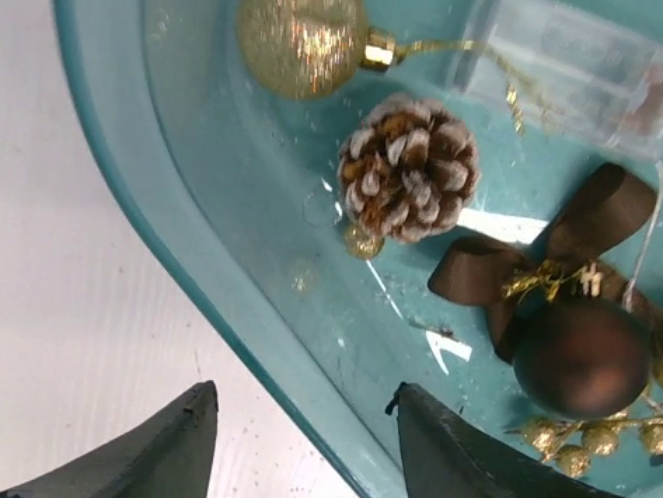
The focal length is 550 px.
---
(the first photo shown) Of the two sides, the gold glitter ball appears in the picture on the right.
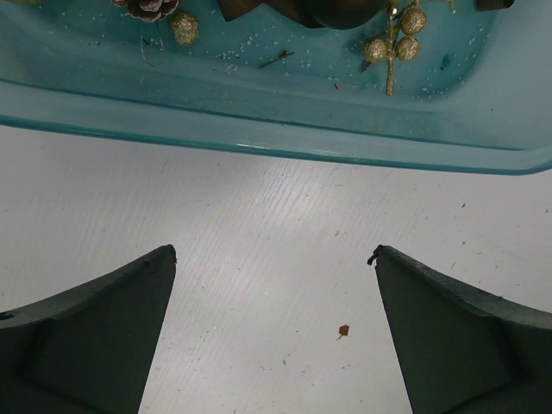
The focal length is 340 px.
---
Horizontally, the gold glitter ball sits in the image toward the left.
